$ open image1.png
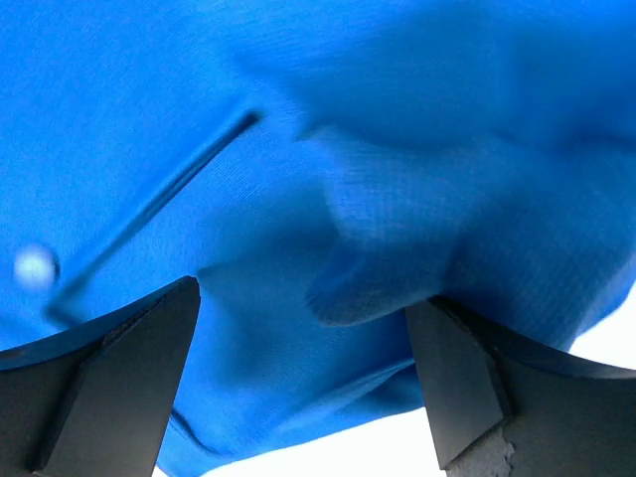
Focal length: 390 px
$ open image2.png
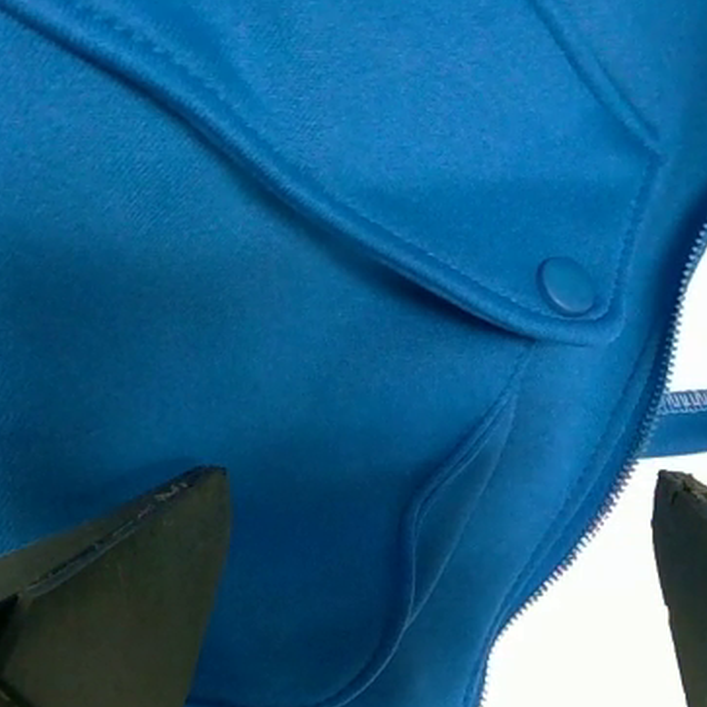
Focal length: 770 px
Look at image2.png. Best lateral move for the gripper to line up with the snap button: right.
